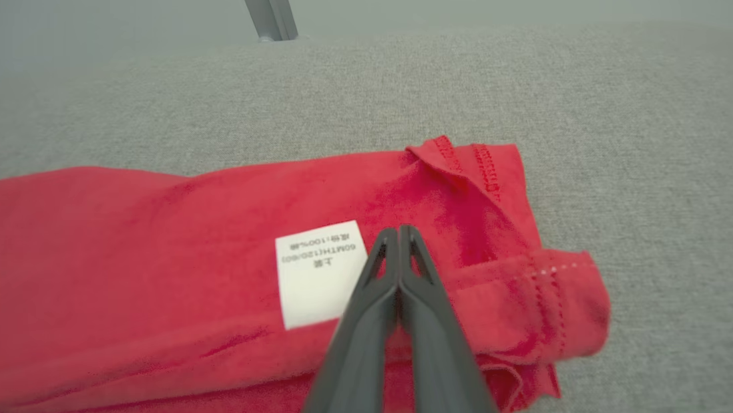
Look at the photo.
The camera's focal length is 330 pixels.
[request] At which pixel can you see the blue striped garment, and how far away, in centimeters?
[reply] I can't spot any blue striped garment.
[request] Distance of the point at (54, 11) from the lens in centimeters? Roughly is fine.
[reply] 58 centimetres.
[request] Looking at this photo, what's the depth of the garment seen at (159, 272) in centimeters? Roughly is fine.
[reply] About 12 centimetres from the camera.
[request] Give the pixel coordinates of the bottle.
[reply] This photo doesn't show any bottle.
